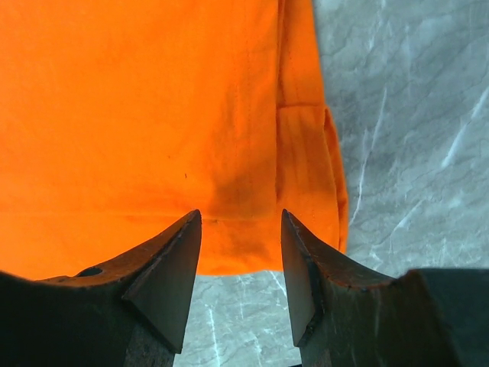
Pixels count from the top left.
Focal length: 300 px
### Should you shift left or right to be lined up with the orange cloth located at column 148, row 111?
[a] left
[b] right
a

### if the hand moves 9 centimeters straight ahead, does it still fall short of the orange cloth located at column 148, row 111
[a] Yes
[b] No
b

